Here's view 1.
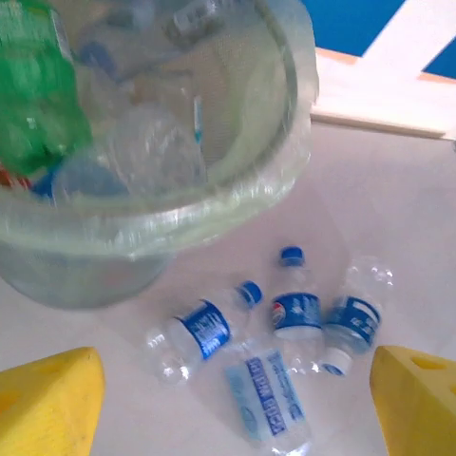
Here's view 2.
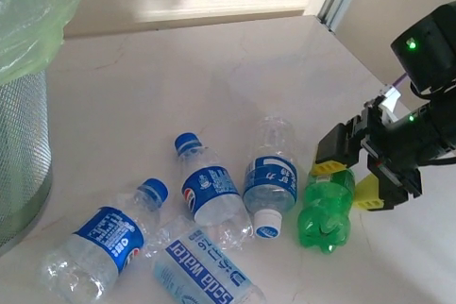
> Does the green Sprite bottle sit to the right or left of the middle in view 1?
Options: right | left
left
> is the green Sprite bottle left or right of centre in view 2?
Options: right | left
right
